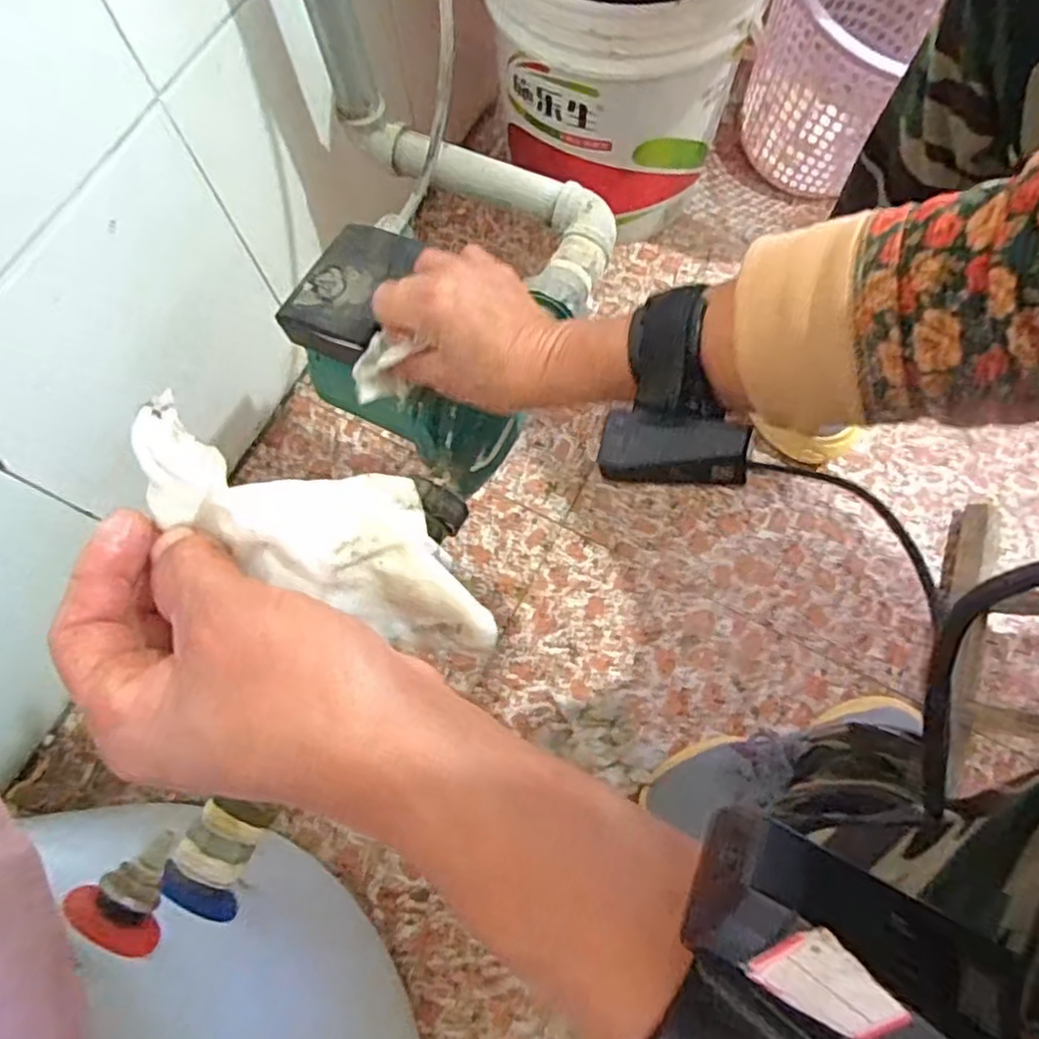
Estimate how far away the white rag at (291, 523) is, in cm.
22.9
